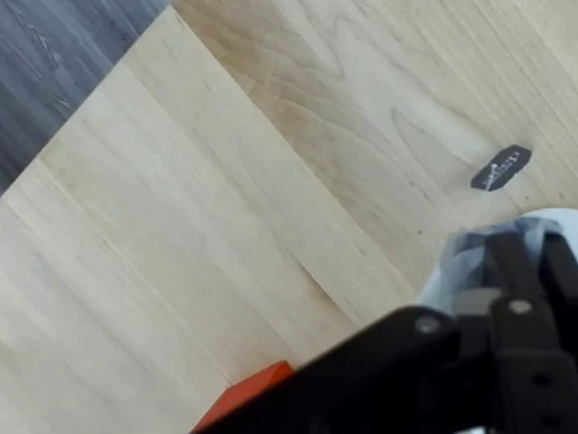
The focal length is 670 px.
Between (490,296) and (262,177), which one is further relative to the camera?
(262,177)

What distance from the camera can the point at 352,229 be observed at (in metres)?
0.344

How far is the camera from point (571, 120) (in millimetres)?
281

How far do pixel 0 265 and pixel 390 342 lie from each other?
0.387 meters

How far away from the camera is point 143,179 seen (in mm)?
385

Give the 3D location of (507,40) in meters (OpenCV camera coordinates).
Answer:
(0.095, -0.077, 0.281)

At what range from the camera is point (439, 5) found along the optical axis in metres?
0.288

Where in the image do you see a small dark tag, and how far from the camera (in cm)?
(501, 168), 30.1 cm

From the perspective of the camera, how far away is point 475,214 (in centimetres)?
31.4

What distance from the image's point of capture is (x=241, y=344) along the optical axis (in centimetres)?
39.9

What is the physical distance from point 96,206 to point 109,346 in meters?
0.093

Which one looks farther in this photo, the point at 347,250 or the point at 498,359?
the point at 347,250

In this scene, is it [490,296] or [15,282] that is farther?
[15,282]

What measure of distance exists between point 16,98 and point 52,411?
4.093 feet

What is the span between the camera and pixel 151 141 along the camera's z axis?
37.4 centimetres

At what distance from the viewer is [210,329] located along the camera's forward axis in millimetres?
403

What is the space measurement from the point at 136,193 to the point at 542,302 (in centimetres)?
29.8

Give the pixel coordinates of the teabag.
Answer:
[462, 264]

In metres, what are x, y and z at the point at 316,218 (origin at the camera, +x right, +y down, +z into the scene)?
(0.015, 0.001, 0.350)
